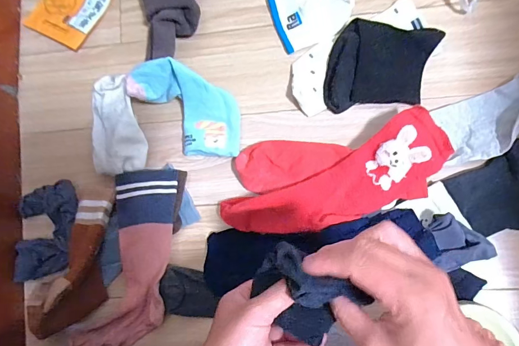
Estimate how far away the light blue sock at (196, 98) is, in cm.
45.4
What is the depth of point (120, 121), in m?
0.456
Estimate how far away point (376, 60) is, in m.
0.427
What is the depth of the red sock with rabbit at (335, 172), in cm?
43.3
